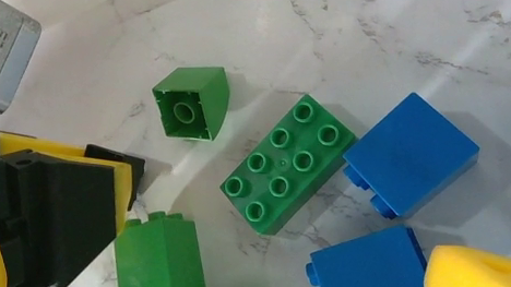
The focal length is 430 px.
With x set to the green brick at pixel (294, 162)'s center column, would img[:, :x] contain the blue plastic brick at pixel (413, 154)'s center? Answer: No.
If a sideways scanning beam hits the green brick at pixel (294, 162) after the blue plastic brick at pixel (413, 154), is it travelling toward the right or left? Answer: Left.
